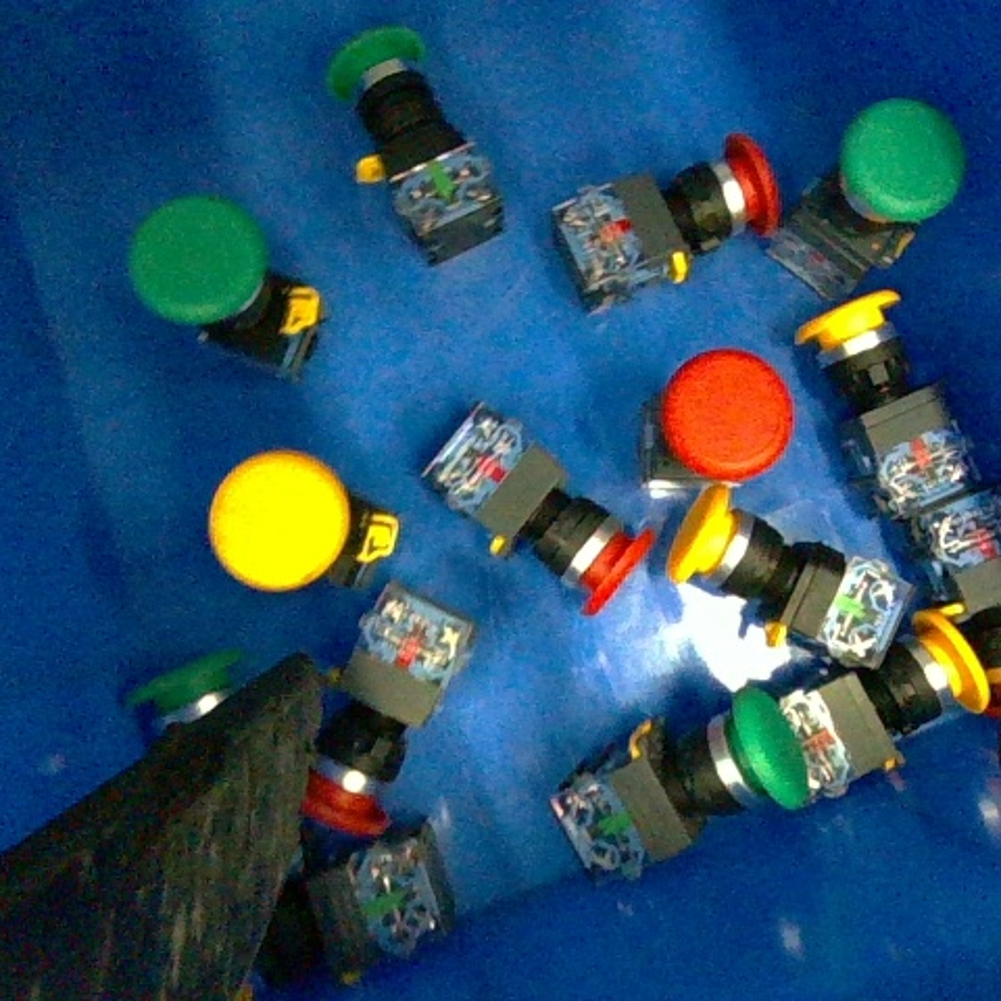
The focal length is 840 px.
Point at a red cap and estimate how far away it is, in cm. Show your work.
Position in the image: (733, 413)
Edge pixels: (660, 414), (793, 414)
Size in pixels = 793 - 660 = 133 px
Physical size ≈ 3.9 cm
Distance from the camera = focal length × physical size / size in pixels = 840 × 3.9 / 133 = 24.6 cm
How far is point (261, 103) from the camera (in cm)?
32.0
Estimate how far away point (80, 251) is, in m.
0.31
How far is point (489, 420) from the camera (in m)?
0.28
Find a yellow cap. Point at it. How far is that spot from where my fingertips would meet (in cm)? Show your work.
Where the fingertips would meet: pixel (655, 686), depth ≈ 10.2 cm
Yellow cap: pixel (274, 522), depth ≈ 23.0 cm
Ahead = object depth - fingertip depth = 23.0 - 10.2 = 12.8 cm
Right of the fingertips ≈ -9.4 cm
Down from the fingertips ≈ -1.8 cm
Total distance = √(ahead² + right² + down²) = √(12.8² + (-9.4)² + (-1.8)²) = 16.0 cm
